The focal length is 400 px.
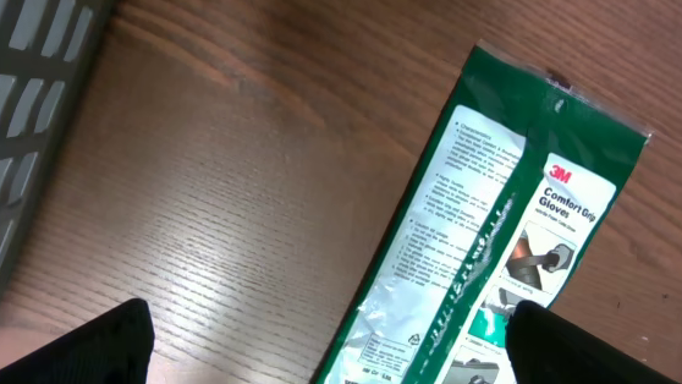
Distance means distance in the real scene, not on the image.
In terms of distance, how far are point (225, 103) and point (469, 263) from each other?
18.8cm

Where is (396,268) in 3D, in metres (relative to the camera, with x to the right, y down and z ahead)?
(0.036, 0.050, 0.263)

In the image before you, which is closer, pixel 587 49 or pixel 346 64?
pixel 346 64

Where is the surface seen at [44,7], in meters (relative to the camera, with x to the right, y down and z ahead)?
(-0.109, -0.068, 0.139)

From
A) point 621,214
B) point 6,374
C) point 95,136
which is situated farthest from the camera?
point 621,214

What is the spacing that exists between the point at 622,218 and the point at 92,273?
367 mm

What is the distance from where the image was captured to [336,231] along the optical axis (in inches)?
10.36

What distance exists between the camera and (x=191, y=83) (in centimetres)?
23.5

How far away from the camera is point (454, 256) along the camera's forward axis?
0.265 meters

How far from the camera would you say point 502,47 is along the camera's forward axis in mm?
261

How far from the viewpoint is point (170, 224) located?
246mm

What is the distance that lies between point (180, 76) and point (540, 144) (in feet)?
0.765

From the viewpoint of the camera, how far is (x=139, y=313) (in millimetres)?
91

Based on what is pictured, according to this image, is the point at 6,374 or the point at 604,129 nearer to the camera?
the point at 6,374

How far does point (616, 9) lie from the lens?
269 mm

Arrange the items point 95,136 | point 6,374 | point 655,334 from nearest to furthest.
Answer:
point 6,374, point 95,136, point 655,334

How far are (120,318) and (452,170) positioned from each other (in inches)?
8.49

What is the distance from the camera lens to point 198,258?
25.2 cm

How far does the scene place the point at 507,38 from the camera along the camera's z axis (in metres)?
0.261

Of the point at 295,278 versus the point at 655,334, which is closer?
the point at 295,278

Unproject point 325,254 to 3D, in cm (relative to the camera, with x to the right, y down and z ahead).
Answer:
(-1.1, 4.2, 26.5)

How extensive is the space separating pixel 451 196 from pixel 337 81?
4.08 inches

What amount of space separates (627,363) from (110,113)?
10.16 inches
